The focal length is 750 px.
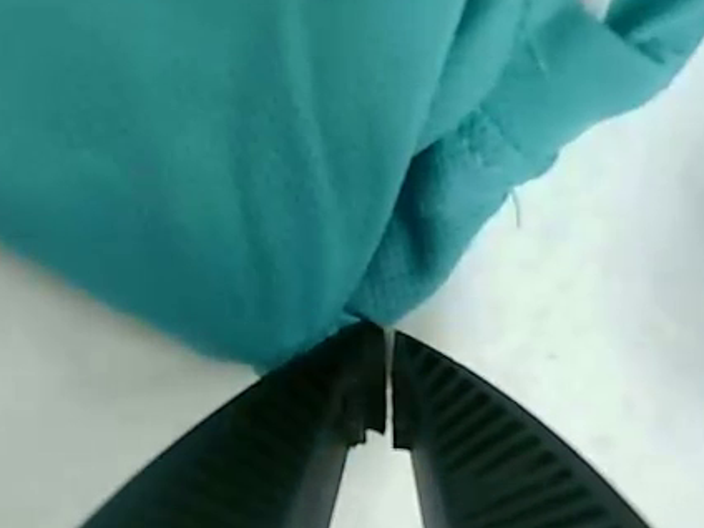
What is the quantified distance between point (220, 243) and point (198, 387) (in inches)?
0.93

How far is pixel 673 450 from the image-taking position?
12.4 centimetres

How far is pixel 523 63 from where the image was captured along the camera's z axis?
0.11 meters

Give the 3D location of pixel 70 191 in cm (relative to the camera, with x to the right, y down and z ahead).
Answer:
(-4.0, -1.1, 11.3)

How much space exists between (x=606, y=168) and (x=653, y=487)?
56 millimetres

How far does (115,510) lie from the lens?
3.53 inches

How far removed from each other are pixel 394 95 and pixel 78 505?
82 mm

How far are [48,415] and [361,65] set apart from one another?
0.07 m

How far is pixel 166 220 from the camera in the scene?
0.374 ft

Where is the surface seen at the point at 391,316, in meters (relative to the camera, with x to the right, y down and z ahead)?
(0.006, 0.008, 0.119)

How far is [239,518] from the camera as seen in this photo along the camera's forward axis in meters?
0.09

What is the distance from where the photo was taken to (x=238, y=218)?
114 millimetres

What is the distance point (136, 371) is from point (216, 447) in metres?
0.03

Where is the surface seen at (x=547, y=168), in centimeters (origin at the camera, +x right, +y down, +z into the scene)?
(3.0, -1.5, 11.2)

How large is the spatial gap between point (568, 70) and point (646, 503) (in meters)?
0.07

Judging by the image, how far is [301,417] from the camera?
0.11m

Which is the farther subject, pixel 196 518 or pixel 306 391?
pixel 306 391

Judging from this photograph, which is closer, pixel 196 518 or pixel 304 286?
pixel 196 518

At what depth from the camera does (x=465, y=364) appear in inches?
4.76

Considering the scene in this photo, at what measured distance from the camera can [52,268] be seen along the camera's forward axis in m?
0.12
